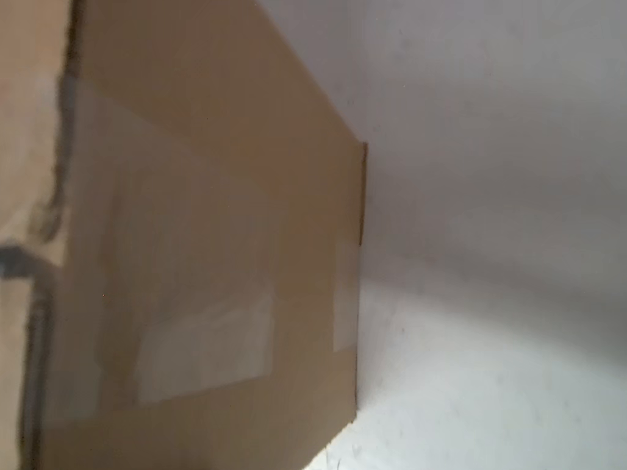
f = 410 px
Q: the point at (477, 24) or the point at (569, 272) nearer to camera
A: Looks like the point at (569, 272).
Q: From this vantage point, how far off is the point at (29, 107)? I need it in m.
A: Maybe 0.061 m.
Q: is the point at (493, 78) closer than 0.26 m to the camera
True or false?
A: true
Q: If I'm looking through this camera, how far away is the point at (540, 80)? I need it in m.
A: Maybe 0.189 m.
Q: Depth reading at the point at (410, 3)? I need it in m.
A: That's 0.218 m.
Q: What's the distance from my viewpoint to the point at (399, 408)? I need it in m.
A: Looks like 0.191 m.
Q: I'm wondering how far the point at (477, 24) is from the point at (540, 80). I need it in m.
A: About 0.041 m apart.
